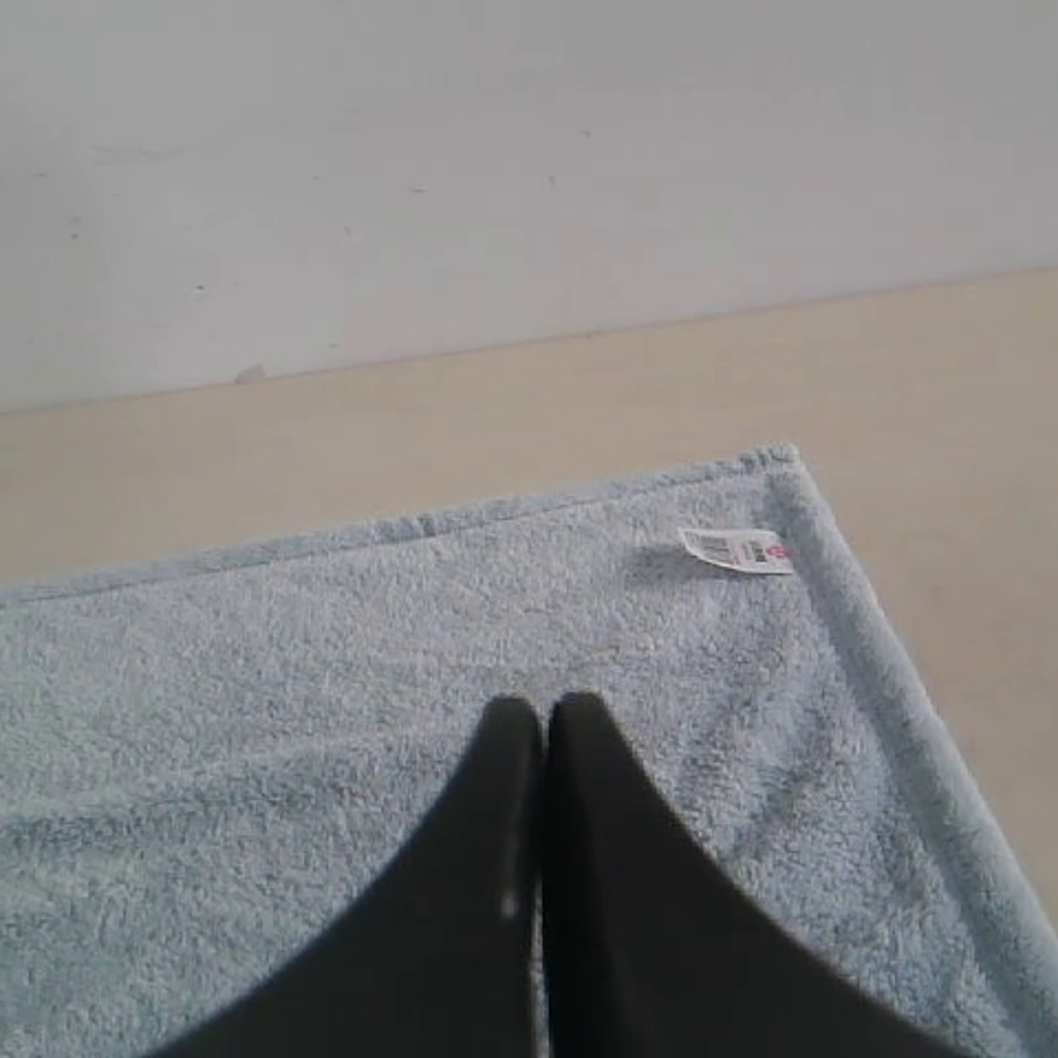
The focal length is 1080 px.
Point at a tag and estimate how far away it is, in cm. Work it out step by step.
Location: (737, 549)
Opposite edges: (683, 549), (785, 553)
Apparent size = sqrt((785 - 683)^2 + (553 - 549)^2) = 102 px
True size: about 4.3 cm
Distance from the camera = focal length * true size / apparent size = 1080 * 4.3 / 102 = 45.5 cm
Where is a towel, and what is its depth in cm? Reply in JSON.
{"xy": [179, 704], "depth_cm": 42.6}
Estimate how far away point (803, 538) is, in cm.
46.5
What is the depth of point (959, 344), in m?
0.60
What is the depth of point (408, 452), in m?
0.59
